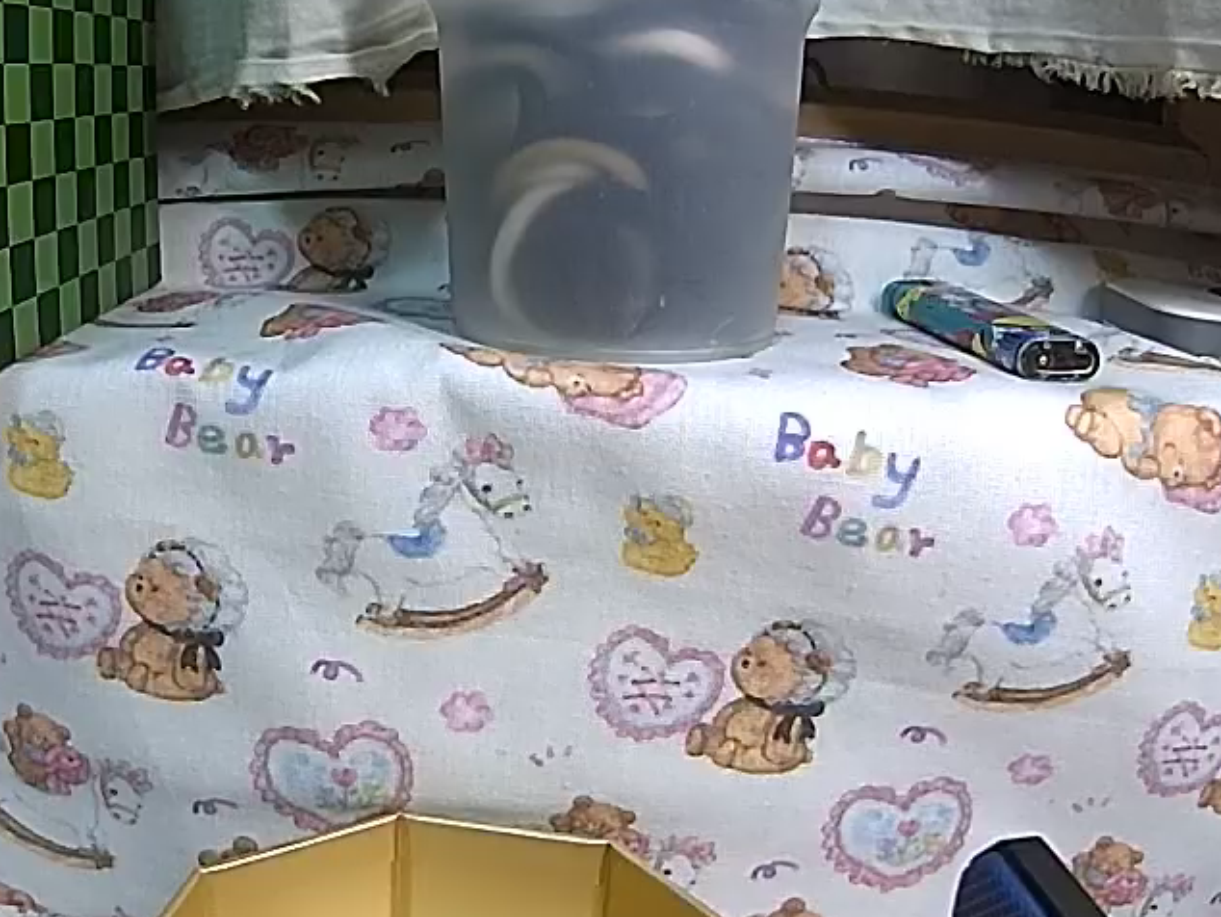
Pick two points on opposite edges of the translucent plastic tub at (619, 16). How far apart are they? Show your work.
Real span ≈ 7.6 cm
Edge pixels: (443, 112), (794, 112)
Span in pixels = 794 − 443 = 351 px
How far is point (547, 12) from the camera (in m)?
0.227
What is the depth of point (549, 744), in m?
0.253
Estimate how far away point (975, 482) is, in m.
0.222
